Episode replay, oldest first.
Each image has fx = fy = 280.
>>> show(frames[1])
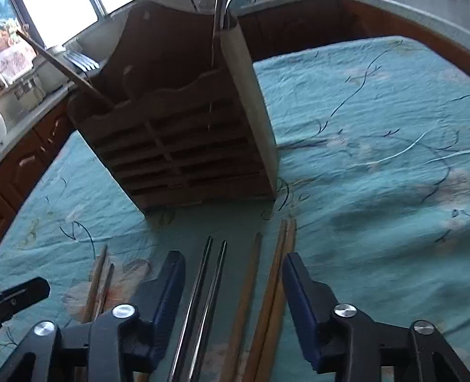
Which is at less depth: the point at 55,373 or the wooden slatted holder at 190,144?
point at 55,373

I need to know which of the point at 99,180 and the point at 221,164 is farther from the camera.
point at 99,180

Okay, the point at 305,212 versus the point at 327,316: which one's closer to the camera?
point at 327,316

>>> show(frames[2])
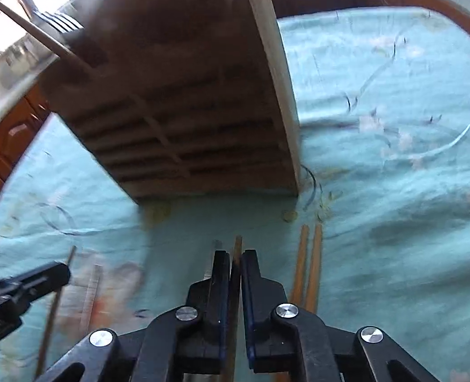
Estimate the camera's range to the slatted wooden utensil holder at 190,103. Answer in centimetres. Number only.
13.6

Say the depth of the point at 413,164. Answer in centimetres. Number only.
16.2

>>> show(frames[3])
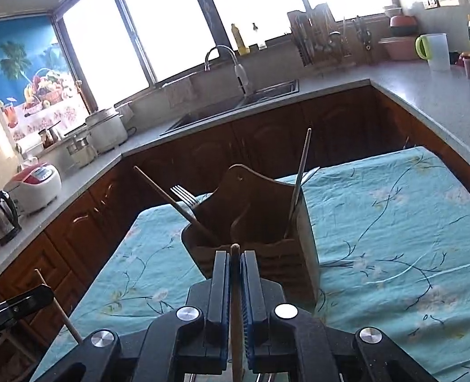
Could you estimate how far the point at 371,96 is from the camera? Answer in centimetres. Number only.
110.1

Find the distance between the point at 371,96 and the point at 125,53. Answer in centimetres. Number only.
187.3

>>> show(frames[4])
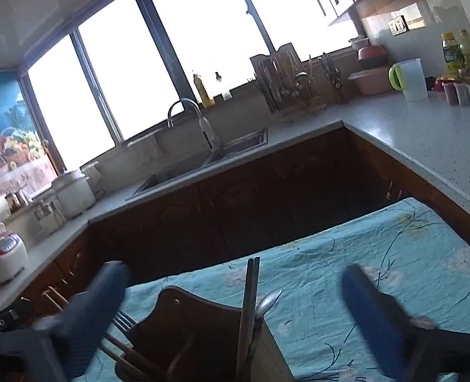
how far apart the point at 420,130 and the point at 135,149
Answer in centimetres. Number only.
167.9

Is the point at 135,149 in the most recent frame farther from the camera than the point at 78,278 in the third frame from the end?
Yep

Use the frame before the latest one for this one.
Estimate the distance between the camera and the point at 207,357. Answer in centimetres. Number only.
6.8

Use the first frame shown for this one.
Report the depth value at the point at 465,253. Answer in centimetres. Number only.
13.0

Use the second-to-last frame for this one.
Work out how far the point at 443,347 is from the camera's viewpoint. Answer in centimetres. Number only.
19.5

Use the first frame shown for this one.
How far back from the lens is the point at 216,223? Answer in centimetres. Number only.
23.0

